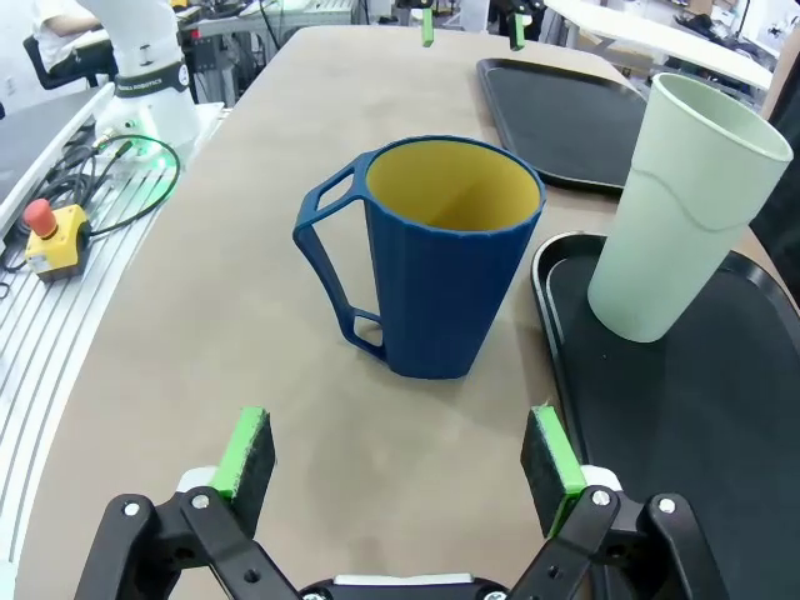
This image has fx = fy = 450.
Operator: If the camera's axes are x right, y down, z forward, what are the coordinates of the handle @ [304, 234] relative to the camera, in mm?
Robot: (-43, -34, 196)
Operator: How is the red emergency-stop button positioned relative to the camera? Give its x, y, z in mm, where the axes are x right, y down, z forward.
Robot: (-435, -113, 413)
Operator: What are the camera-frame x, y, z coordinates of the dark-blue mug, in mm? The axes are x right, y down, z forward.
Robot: (28, -56, 233)
